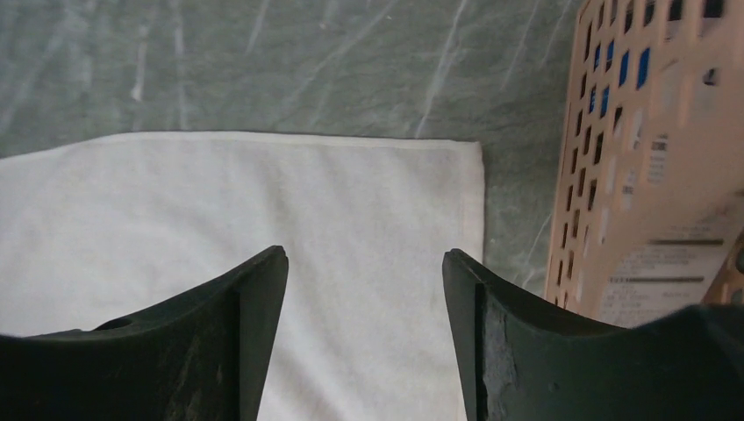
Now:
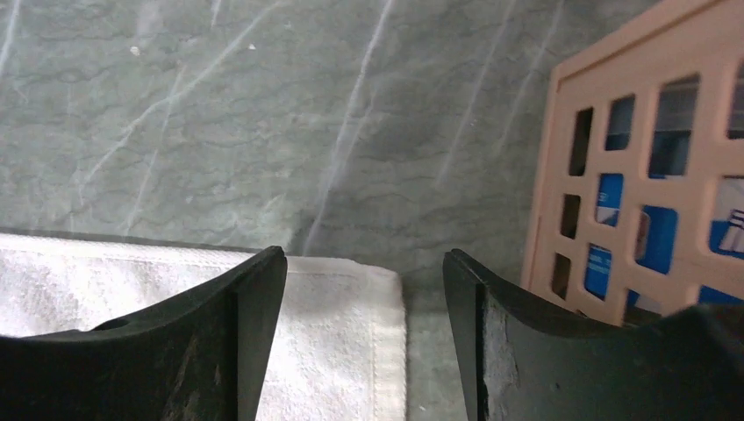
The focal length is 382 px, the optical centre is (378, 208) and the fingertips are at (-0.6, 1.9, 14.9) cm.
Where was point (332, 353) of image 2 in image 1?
[435, 198]
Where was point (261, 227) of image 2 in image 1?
[390, 122]
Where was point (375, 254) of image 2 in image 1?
[461, 135]
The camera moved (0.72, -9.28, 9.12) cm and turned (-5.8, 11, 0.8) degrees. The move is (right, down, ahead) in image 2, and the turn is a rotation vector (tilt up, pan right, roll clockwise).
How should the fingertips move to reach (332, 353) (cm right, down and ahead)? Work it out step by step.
Match in image 1: (435, 198)
Lens distortion: small
With the camera's turn undone = (435, 198) rotated by (5.8, -11, -0.8) degrees = (361, 159)
Disparity in y = 159 - 353 = -194 px
Pixels from centre = 159 - 208 = -49 px
Depth = (focal length × move down - pixels from centre × move ahead) / disparity = (382 × (-9.28) - (-49) × 9.12) / (-194) = (-3544.96 - (-446.88)) / (-194) = -3098.08 / (-194) = 16.0 cm
Right of the camera = (x - centre x) × depth / focal length = (332 - 378) × 16.0 / 382 = -1.9 cm
Down from the camera = (y - centre y) × depth / focal length = (353 - 208) × 16.0 / 382 = 6.1 cm
From the fingertips = (right, down, depth) - fingertips = (-1.9, 6.1, 16.0) - (-0.6, 1.9, 14.9) = (-1.3, 4.2, 1.1) cm
Between the fingers? no
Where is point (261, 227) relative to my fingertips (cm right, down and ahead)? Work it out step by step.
Match in image 1: (390, 122)
Lens distortion: small
With the camera's turn undone = (390, 122) rotated by (5.8, -11, -0.8) degrees = (314, 79)
Disparity in y = 79 - 227 = -148 px
Pixels from centre = 79 - 208 = -129 px
Depth = (focal length × move down - pixels from centre × move ahead) / disparity = (382 × (-9.28) - (-129) × 9.12) / (-148) = (-3544.96 - (-1176.48)) / (-148) = -2368.48 / (-148) = 16.0 cm
Right of the camera = (x - centre x) × depth / focal length = (261 - 378) × 16.0 / 382 = -4.9 cm
Down from the camera = (y - centre y) × depth / focal length = (227 - 208) × 16.0 / 382 = 0.8 cm
From the fingertips = (right, down, depth) - fingertips = (-4.9, 0.8, 16.0) - (-0.6, 1.9, 14.9) = (-4.3, -1.1, 1.1) cm
Between the fingers? maybe
